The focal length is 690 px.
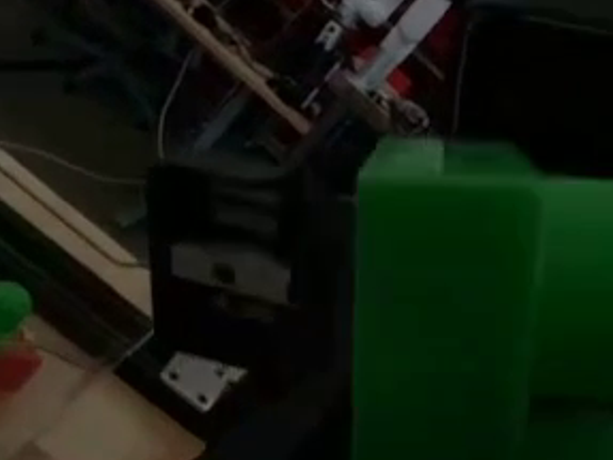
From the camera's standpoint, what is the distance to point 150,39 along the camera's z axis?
11.829 feet

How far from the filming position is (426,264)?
2.79 inches

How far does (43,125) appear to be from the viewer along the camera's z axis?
2810 mm

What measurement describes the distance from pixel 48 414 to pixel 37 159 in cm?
220.8

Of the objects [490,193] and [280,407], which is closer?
[490,193]

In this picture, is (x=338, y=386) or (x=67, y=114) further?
(x=67, y=114)

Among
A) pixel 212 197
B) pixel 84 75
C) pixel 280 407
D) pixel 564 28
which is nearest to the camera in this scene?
pixel 280 407

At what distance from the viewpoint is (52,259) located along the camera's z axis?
2.071ft

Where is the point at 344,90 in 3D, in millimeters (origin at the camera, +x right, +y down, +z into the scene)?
(148, -496, 2551)

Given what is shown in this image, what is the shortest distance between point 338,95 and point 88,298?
2057 mm

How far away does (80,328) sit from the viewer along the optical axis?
1.939 ft

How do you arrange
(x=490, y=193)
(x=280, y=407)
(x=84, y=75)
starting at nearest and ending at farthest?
(x=490, y=193) < (x=280, y=407) < (x=84, y=75)

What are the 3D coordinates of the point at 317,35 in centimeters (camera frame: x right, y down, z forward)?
(5.4, -73.7, 273.4)

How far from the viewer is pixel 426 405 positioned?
2.84 inches

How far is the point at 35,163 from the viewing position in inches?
100.26

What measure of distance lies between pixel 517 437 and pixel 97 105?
3.430m

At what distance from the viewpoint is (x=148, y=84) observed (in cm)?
353.0

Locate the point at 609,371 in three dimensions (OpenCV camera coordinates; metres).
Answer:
(0.035, 0.016, 0.075)

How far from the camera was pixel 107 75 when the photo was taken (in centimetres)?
347.8

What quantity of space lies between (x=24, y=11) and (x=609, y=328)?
389.9cm

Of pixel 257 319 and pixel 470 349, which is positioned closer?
pixel 470 349

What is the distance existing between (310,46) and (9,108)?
110.1 cm

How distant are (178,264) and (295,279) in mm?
35
